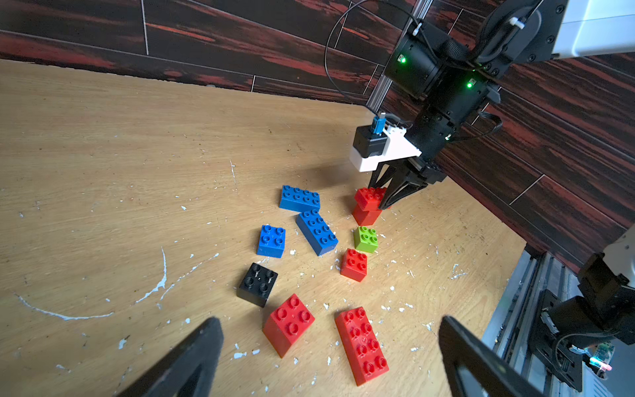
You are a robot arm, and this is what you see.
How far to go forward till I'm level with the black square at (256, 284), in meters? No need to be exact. about 0.11 meters
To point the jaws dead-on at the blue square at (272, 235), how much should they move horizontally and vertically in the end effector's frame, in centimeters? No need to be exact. left 6 centimeters, down 8 centimeters
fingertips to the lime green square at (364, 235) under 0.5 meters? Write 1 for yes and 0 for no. 1
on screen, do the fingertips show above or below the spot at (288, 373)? above
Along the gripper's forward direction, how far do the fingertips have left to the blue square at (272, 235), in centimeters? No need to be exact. about 17 centimeters
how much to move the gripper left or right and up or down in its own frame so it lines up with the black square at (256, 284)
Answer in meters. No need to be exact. left 0.07 meters, down 0.09 meters
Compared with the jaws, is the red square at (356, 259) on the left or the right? right
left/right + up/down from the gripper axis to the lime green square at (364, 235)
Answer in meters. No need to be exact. right 0.07 meters, down 0.11 meters
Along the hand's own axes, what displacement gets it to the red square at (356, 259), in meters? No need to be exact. right 0.05 meters, down 0.12 meters, forward 0.18 meters
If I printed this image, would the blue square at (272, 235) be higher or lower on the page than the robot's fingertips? higher
